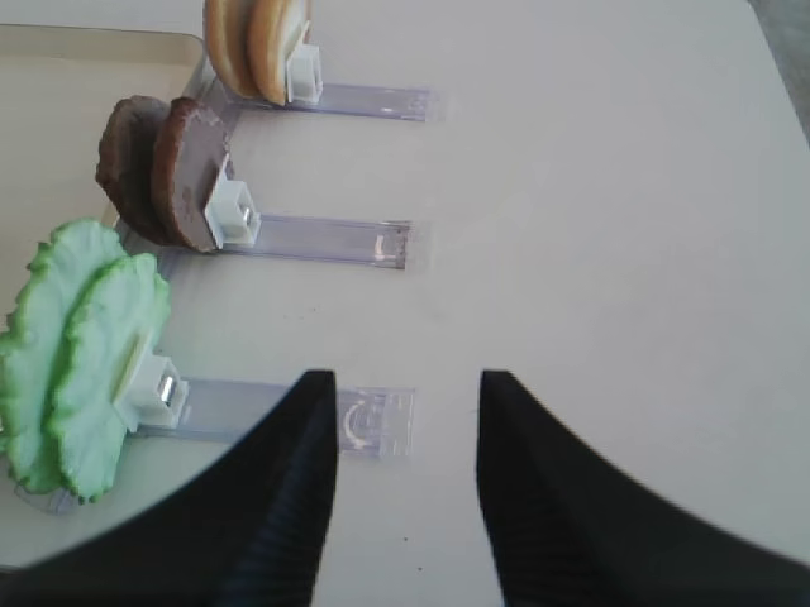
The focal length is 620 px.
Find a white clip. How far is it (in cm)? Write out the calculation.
Position in the image: (232, 215)
Edge pixels: (204, 214), (250, 196)
Size in pixels = sqrt((250 - 204)**2 + (214 - 196)**2) = 49 px
True size ~ 2.9 cm
Distance from the camera = focal length * true size / size in pixels = 620 * 2.9 / 49 = 36.7 cm
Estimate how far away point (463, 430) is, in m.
0.309
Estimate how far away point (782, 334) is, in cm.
35.0
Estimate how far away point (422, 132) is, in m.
0.443
